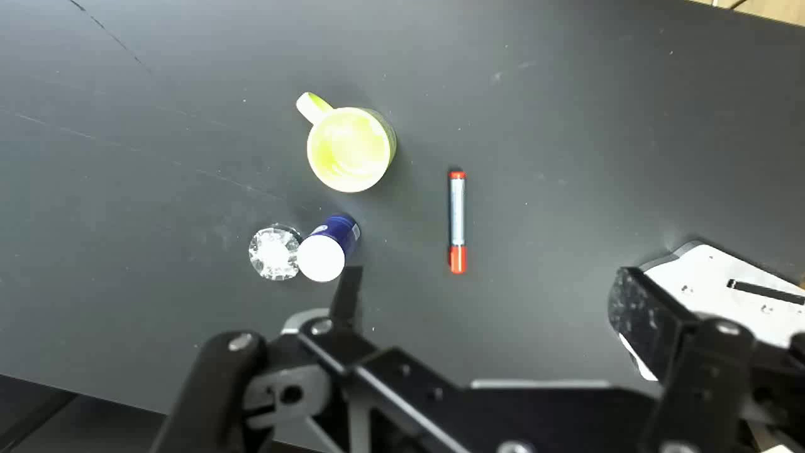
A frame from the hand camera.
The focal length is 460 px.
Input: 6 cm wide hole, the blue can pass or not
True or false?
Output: true
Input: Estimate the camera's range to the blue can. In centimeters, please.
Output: about 49.6 cm
